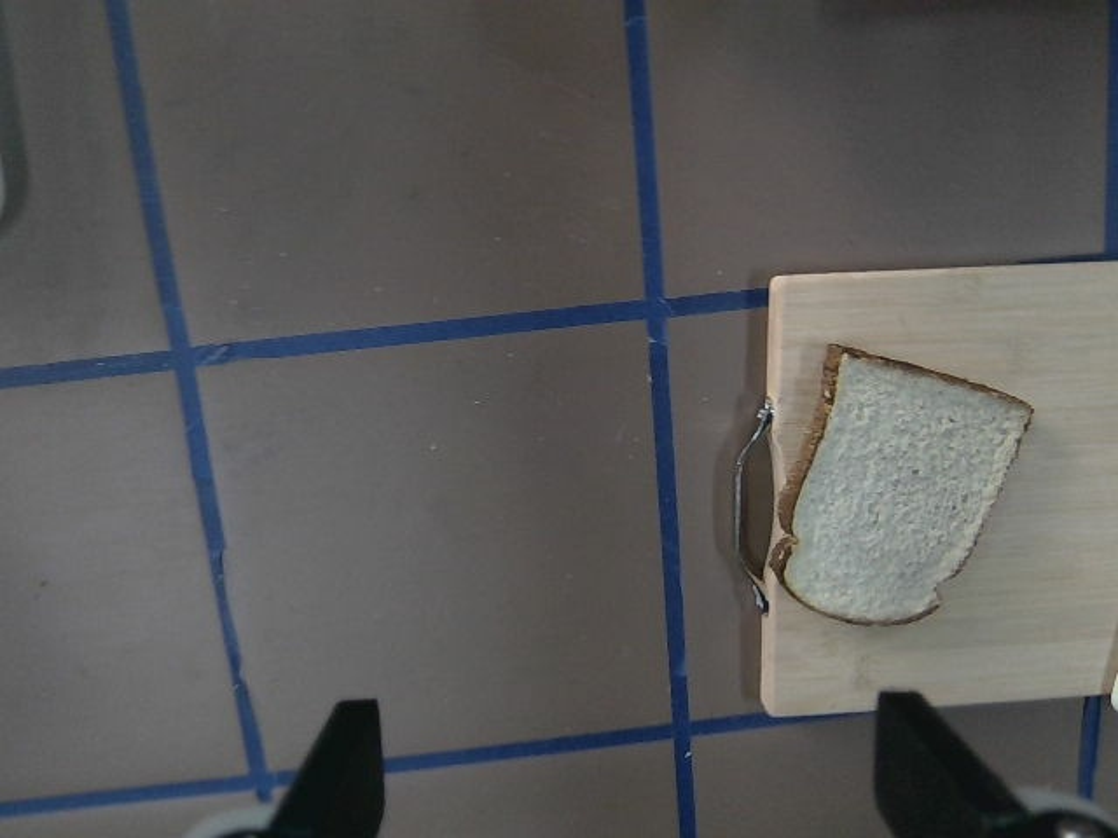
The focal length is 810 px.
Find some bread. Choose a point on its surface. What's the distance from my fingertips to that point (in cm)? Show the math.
Where the fingertips would meet: at (622, 711), depth ≈ 16.0 cm
Bread: at (910, 449), depth ≈ 39.8 cm
Ahead = object depth − fingertip depth = 39.8 − 16.0 = 23.8 cm
Right of the fingertips ≈ 15.9 cm
Down from the fingertips ≈ -4.3 cm
Total distance = √(ahead² + right² + down²) = √(23.8² + 15.9² + (-4.3)²) = 28.9 cm
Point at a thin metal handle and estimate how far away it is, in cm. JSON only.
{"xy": [766, 411], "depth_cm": 41.9}
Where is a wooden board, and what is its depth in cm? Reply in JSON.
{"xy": [1022, 627], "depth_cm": 44.0}
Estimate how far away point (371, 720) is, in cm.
13.9
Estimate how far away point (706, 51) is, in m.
0.39
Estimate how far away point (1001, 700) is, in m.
0.45
